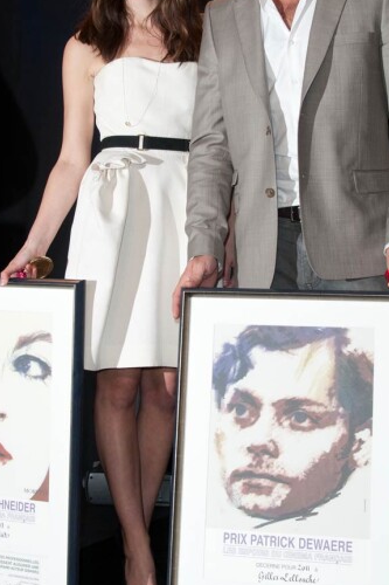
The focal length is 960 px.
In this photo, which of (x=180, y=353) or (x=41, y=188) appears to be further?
(x=41, y=188)

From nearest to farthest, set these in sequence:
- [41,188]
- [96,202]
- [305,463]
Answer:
[305,463] → [96,202] → [41,188]

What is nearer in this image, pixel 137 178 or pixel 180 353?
pixel 180 353

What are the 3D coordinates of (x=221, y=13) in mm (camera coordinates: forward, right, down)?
(2284, 65, -672)

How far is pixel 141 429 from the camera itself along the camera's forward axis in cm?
260

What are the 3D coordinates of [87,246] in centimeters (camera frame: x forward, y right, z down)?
(241, -27, -12)

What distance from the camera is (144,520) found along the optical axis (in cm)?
251

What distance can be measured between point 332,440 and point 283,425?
0.34 ft

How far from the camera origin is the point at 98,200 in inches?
94.8

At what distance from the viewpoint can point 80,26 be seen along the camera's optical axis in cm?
260

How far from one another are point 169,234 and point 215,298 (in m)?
0.51

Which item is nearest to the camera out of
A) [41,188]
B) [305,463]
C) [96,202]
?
[305,463]

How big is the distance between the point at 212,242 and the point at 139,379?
0.54 meters

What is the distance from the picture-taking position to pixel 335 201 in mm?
2077

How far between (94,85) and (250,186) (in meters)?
0.65

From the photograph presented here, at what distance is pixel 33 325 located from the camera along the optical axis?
2.21m

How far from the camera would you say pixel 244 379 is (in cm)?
196

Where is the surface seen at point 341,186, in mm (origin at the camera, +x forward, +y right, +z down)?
(2076, 321, -231)

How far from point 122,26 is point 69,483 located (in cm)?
122

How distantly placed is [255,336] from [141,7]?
3.55 ft

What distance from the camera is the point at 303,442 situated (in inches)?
76.0

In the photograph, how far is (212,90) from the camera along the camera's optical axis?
227cm

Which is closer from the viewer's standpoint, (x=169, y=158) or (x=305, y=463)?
(x=305, y=463)
